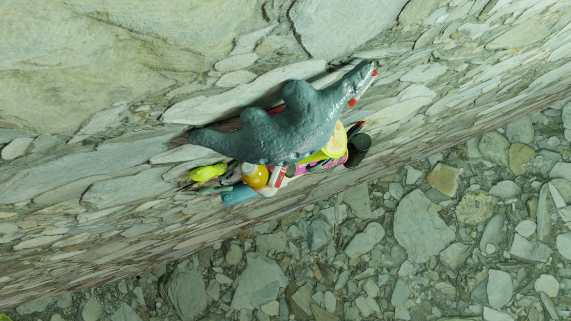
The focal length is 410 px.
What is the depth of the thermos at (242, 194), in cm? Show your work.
Edge pixels: (221, 201), (253, 190)
True size parallel to the image plane ≈ 11.1 cm
Size in the image = √((253 - 221)² + (201 - 190)²) = 34 px
Distance = focal length · true size / size in the image = 410 · 11.1 / 34 = 133.9 cm
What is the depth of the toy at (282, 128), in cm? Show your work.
Edge pixels: (203, 146), (374, 61)
True size parallel to the image plane ≈ 34.0 cm
Size in the image = √((374 - 203)² + (146 - 61)²) = 191 px
Distance = focal length · true size / size in the image = 410 · 34.0 / 191 = 73.0 cm
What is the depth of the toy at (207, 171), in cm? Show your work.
Edge pixels: (188, 176), (226, 169)
True size parallel to the image plane ≈ 9.5 cm
Size in the image = √((226 - 188)² + (176 - 169)²) = 39 px
Distance = focal length · true size / size in the image = 410 · 9.5 / 39 = 99.9 cm
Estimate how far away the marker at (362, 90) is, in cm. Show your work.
Edge pixels: (377, 71), (349, 106)
True size parallel to the image plane ≈ 9.2 cm
Size in the image = √((377 - 349)² + (106 - 71)²) = 45 px
Distance = focal length · true size / size in the image = 410 · 9.2 / 45 = 83.8 cm
